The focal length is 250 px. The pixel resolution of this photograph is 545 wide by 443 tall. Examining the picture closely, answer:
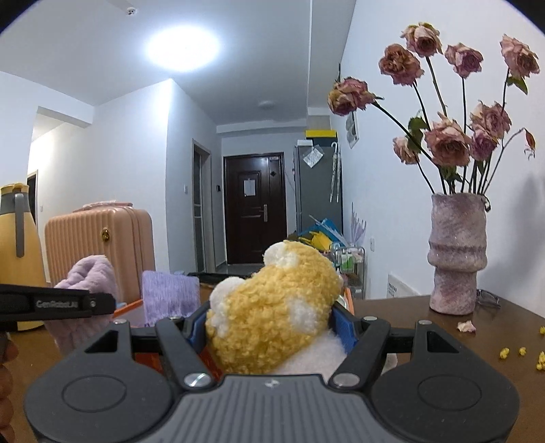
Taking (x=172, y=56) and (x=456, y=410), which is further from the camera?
(x=172, y=56)

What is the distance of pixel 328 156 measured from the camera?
9.382ft

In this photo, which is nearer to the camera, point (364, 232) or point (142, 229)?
point (142, 229)

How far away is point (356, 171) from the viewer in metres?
2.116

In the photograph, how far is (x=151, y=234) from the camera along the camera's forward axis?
0.571 meters

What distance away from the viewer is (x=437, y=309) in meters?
0.429

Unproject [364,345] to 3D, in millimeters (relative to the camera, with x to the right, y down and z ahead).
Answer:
(29, 32, 73)

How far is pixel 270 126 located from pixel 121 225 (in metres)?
4.345

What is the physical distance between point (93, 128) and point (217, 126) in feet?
7.710

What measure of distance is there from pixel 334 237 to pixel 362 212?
46.8 centimetres

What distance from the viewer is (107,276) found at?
197mm

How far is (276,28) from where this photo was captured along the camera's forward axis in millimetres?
1712

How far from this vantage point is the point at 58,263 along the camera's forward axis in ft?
1.531

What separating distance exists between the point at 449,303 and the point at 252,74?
3193 millimetres

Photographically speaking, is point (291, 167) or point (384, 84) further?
point (291, 167)

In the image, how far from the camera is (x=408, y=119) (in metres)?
0.940

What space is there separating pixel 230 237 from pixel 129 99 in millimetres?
3092

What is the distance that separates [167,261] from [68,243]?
2.349 m

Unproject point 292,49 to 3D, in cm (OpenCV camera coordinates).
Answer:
(20.4, -205.7, 207.4)

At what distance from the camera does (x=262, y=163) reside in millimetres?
4595

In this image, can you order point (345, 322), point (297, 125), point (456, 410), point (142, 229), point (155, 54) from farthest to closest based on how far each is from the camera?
point (297, 125) > point (155, 54) > point (142, 229) > point (345, 322) > point (456, 410)

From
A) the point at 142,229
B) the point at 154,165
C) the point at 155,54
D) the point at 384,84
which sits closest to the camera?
the point at 142,229

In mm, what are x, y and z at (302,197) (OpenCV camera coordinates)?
(351, -579, 2962)
